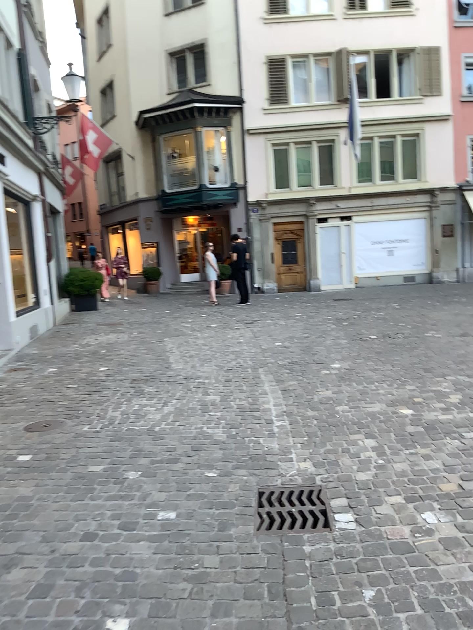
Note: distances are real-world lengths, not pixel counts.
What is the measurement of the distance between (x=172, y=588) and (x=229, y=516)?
620mm

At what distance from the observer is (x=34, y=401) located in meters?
4.88

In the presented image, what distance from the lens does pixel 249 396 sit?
4867mm

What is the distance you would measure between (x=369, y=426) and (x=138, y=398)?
215cm

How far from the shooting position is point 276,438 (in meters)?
3.79

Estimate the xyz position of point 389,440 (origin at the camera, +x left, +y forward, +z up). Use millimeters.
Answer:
(-1030, 3518, -888)

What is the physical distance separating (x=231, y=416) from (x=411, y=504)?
192 cm

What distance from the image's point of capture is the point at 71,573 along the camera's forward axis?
224 cm

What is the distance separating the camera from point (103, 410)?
178 inches

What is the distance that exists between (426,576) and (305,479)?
1.05 m

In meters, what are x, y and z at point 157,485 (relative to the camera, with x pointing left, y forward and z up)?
(0.46, 3.08, -1.04)

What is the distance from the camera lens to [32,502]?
2.90m

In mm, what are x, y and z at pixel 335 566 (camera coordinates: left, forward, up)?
(-418, 2203, -1083)

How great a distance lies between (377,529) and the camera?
2.46 metres

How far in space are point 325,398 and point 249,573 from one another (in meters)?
2.57

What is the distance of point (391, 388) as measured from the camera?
15.5 feet

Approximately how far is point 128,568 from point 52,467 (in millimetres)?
1324

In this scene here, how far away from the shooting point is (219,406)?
181 inches
